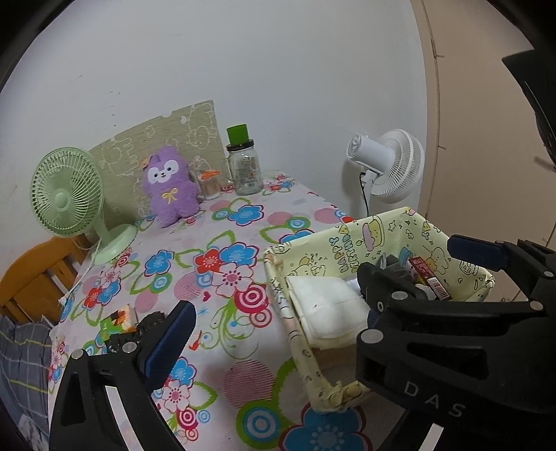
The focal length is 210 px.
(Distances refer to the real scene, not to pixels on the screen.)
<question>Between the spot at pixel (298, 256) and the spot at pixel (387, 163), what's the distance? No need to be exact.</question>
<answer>62 centimeters</answer>
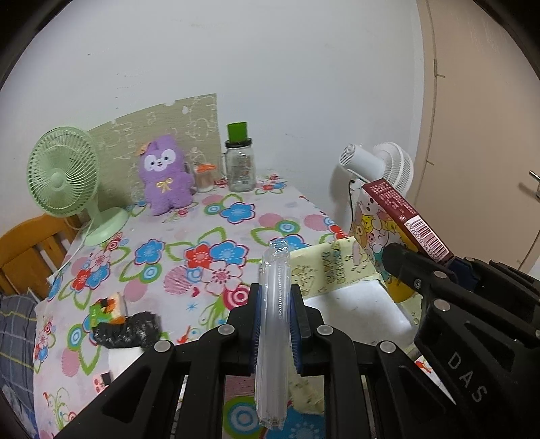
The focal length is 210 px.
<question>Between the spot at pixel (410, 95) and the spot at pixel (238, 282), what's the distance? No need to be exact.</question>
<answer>117 centimeters</answer>
